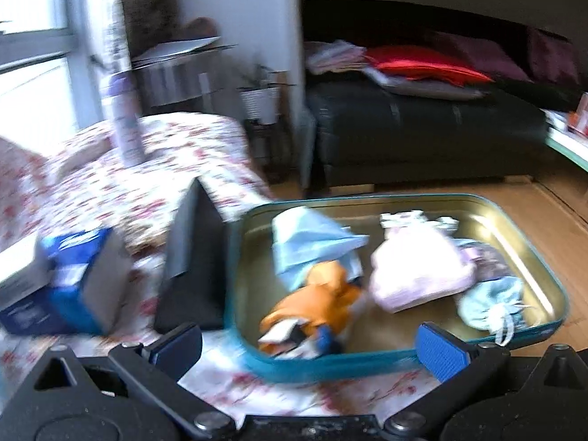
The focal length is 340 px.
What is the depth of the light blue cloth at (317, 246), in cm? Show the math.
Real size: about 8.4 cm
Edge pixels: (273, 250), (367, 242)
Size in the image = sqrt((367 - 273)^2 + (250 - 242)^2) = 94 px
Depth = focal length * real size / size in the image = 340 * 8.4 / 94 = 30.4 cm
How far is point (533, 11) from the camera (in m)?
1.914
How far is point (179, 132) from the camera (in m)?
0.695
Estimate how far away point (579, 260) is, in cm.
82.8
